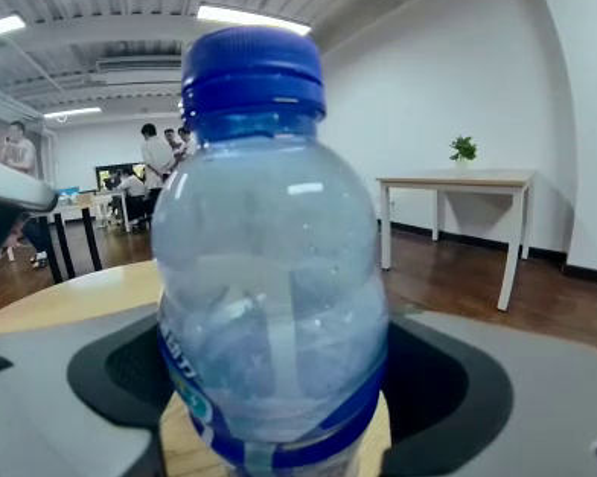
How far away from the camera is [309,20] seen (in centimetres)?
234.2

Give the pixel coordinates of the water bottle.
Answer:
[270, 310]

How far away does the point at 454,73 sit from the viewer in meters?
1.62

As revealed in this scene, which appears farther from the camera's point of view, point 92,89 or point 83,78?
point 92,89

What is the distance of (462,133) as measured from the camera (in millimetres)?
1809

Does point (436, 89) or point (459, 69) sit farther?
point (436, 89)

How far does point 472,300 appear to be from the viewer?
1334 millimetres

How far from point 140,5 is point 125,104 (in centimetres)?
283.4

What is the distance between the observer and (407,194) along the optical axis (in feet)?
8.34

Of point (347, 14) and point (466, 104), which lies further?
point (347, 14)

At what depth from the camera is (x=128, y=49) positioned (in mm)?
2182

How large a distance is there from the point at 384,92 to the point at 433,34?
855 millimetres

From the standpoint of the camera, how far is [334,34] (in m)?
2.46

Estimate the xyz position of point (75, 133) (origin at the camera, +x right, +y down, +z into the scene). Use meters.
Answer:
(-4.737, -2.016, 3.271)

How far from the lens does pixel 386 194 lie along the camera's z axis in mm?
1704

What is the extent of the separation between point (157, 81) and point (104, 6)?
6.737 ft

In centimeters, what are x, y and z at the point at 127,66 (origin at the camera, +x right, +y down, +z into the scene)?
(-251.3, -242.2, 224.0)

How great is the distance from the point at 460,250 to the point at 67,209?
3361 millimetres
